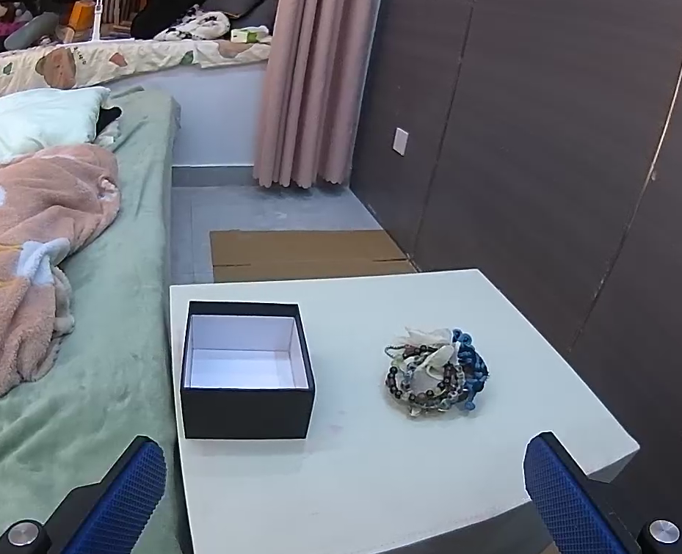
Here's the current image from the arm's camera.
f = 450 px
Could you figure out which of the white table @ x=401, y=481 and the point at x=238, y=141 is farther away?
The point at x=238, y=141
Relative to the point at x=539, y=403, how far back does the dark wood wardrobe @ x=636, y=136 sit, in centimetres? Round it.
28 centimetres
Give me the depth of the point at x=98, y=13. In centimetres, please. Round it.
148 centimetres
Give me the depth of the point at x=305, y=285. In centimetres, please. Round it.
57 centimetres
What distance separates the point at x=219, y=49 from the camera, in centimetres? Round it.
167 centimetres
Could you check which is nearer to the camera, the point at x=647, y=248 or the point at x=260, y=195?
The point at x=647, y=248
